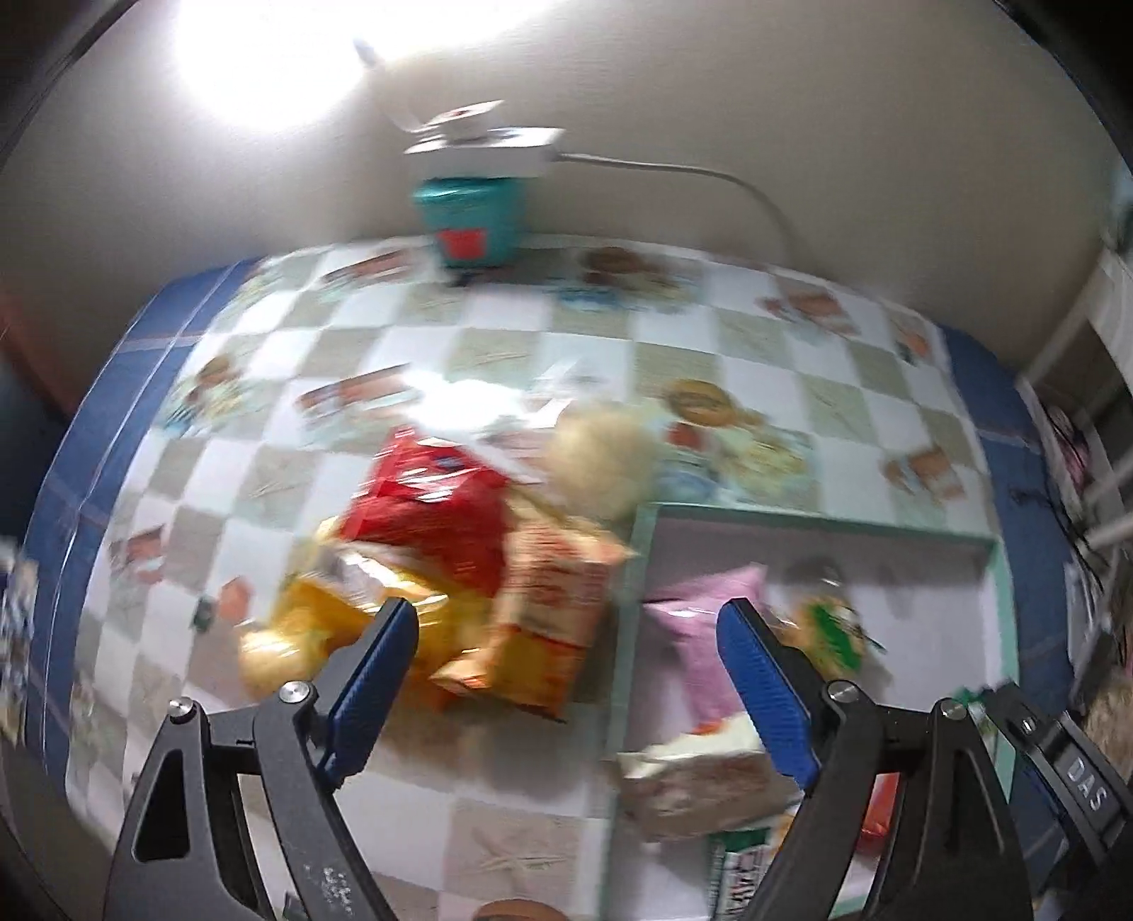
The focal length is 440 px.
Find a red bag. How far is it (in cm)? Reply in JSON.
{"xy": [425, 518], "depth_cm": 20.4}
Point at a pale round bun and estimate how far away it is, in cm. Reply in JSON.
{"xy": [602, 468], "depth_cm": 21.9}
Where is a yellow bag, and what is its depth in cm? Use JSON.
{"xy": [333, 624], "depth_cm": 18.0}
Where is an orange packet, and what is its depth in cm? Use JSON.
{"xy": [546, 610], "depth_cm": 17.6}
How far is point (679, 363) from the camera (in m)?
0.302
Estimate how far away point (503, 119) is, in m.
0.277
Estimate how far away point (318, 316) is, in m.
0.336
